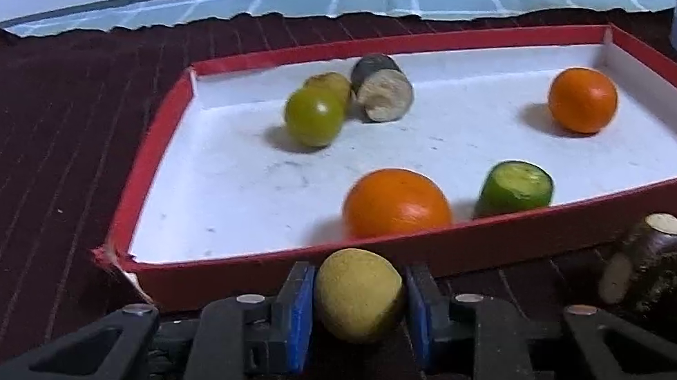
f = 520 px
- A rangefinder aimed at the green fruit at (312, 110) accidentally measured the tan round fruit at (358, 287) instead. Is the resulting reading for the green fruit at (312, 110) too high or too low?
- too low
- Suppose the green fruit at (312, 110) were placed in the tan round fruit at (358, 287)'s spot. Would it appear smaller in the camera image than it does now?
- no
